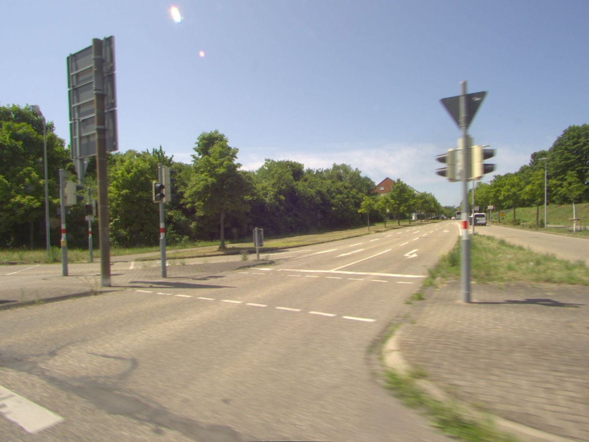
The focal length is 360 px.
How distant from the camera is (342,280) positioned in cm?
1052

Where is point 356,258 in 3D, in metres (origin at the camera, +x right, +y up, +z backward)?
(3.03, -1.73, -17.60)

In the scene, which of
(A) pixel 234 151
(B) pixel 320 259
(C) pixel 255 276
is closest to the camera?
(C) pixel 255 276

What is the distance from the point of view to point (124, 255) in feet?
70.0

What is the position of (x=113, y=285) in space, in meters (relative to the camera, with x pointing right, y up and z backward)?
(-4.95, -1.69, -9.78)

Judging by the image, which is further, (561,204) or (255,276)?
(561,204)

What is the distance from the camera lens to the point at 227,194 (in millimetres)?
23597

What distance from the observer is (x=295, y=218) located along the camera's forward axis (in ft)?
163

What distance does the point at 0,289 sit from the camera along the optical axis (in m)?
8.48

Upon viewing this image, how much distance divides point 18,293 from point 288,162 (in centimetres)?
5418

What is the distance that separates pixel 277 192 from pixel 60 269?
3443 centimetres

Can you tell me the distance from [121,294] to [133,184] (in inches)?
904

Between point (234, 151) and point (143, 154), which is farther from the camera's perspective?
point (143, 154)

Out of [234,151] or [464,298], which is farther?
[234,151]

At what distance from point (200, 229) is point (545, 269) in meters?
29.6

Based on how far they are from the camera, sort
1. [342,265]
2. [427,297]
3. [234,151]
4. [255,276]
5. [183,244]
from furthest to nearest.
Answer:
[183,244]
[234,151]
[342,265]
[255,276]
[427,297]

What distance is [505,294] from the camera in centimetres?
804

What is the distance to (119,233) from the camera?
3088cm

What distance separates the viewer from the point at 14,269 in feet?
47.9

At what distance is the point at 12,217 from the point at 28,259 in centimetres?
934

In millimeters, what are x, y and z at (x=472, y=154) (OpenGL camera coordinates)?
(3521, 1266, -7262)

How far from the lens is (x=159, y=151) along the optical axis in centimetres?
3804

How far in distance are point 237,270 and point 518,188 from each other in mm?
49615
